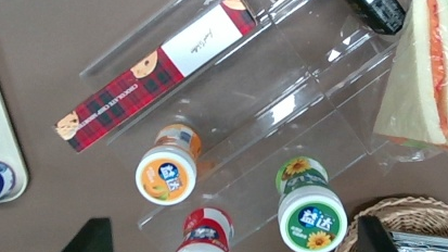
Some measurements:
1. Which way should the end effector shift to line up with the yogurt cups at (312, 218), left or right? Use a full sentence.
The yogurt cups at (312, 218) lies to the gripper's right.
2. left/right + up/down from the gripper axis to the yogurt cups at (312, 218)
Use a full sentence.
To center the yogurt cups at (312, 218) on the tool axis, the gripper moves 4.7 cm to the right and 8.2 cm down.
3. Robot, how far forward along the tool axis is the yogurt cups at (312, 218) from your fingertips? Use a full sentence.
Along where the gripper points, the separation between its tips and the yogurt cups at (312, 218) is 16.9 cm.
